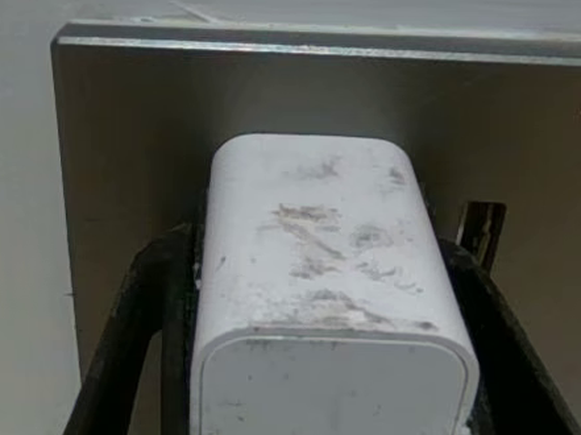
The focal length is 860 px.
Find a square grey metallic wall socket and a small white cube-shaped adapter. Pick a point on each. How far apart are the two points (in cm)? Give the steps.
Square grey metallic wall socket: pixel (568, 195), depth ≈ 12.4 cm
Small white cube-shaped adapter: pixel (323, 367), depth ≈ 9.1 cm
Offset across the image ≈ 4.5 cm
Depth offset = 12.4 − 9.1 = 3.3 cm
Distance = √(offset across the image² + depth offset²) = √(4.5² + 3.3²) = 5.6 cm
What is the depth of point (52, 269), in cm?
14.2
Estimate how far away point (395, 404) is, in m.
0.09
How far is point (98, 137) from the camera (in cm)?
12.1
